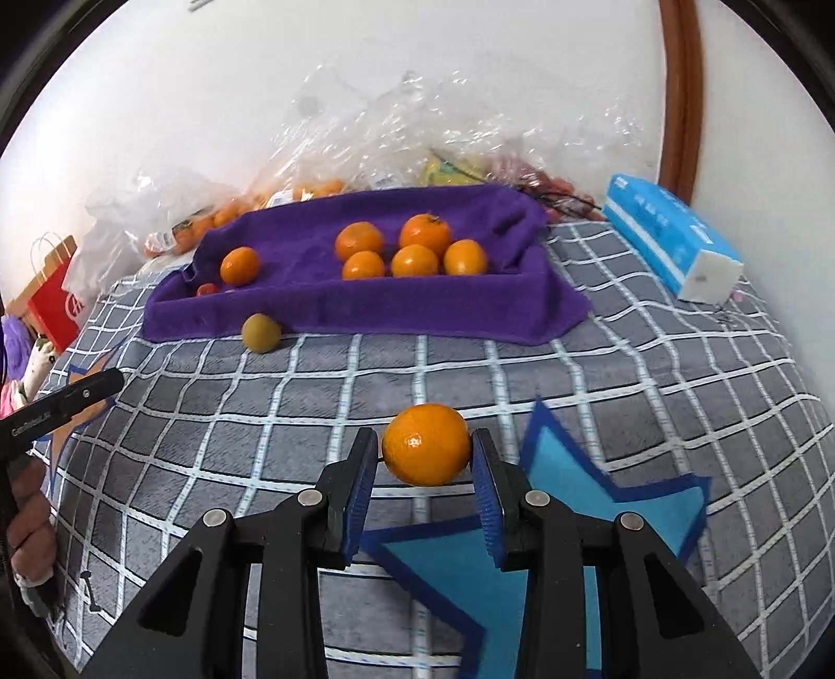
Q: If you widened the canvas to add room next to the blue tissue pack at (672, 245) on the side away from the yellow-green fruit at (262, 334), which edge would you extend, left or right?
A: Right.
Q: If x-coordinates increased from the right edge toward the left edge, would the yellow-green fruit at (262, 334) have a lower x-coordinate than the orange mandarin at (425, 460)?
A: No.
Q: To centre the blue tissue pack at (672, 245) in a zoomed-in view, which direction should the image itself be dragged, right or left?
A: Left.
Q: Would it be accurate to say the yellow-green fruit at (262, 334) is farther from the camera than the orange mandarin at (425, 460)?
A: Yes.
